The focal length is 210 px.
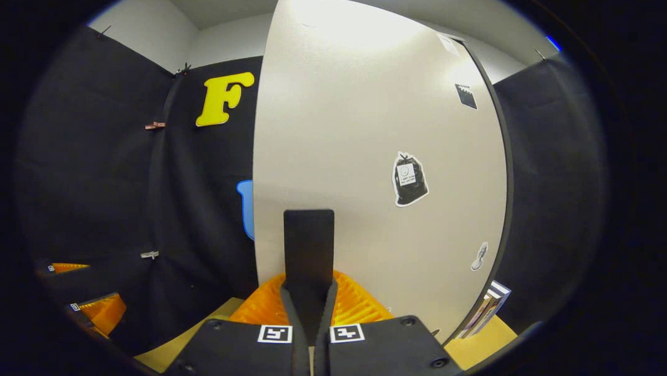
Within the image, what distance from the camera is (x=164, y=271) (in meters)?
0.564

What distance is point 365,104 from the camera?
15.6cm

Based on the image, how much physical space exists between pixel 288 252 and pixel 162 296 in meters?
0.976

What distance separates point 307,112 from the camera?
15.0 centimetres

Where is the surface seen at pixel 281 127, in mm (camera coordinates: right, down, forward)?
(-40, -54, 147)

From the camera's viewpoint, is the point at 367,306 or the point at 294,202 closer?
the point at 367,306

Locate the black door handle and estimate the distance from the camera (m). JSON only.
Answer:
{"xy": [309, 258], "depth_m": 0.123}

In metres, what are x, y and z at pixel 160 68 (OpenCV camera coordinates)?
(-0.869, -0.707, 0.548)

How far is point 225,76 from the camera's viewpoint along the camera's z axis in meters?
0.694

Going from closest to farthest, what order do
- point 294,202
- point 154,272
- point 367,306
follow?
point 367,306 < point 294,202 < point 154,272

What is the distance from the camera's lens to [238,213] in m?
0.694

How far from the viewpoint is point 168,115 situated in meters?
0.657

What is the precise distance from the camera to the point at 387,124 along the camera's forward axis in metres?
0.160

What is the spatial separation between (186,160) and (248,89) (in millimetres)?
437

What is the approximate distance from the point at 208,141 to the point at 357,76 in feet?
2.496

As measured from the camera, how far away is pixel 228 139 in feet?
2.277

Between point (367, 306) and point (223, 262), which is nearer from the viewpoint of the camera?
point (367, 306)

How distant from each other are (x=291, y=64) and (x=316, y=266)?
189 mm
